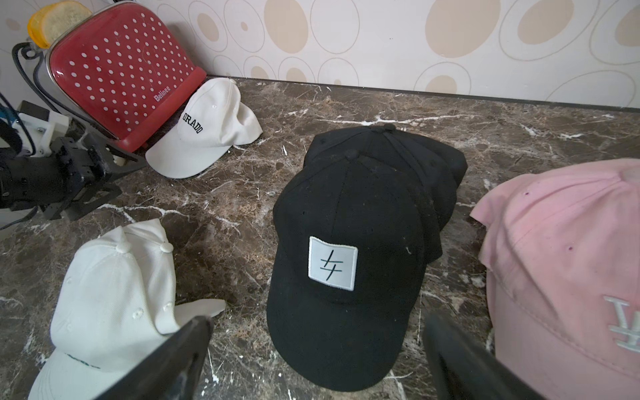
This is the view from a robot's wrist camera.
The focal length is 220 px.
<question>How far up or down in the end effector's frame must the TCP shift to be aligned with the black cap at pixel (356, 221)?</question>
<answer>Down: 21 millimetres.</answer>
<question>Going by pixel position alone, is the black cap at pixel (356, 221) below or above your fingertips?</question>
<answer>Above.</answer>
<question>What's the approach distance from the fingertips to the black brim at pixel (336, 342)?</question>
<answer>~83 millimetres.</answer>
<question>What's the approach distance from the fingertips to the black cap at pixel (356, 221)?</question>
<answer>~113 millimetres.</answer>
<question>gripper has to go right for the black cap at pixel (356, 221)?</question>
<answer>Yes.</answer>
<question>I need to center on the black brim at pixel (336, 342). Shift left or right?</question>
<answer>Right.</answer>
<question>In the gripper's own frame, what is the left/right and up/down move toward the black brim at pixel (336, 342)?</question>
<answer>Right: 17 millimetres, down: 140 millimetres.</answer>
